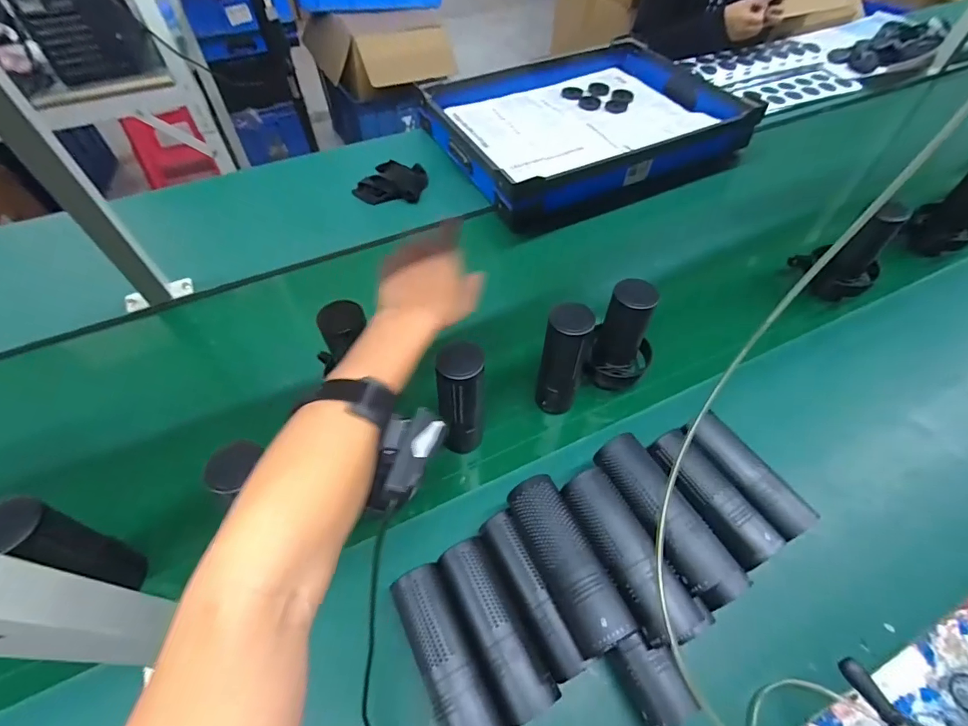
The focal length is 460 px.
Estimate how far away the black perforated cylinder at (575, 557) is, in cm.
45.2
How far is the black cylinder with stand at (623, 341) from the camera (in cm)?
60.3
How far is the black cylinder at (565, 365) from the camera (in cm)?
57.8
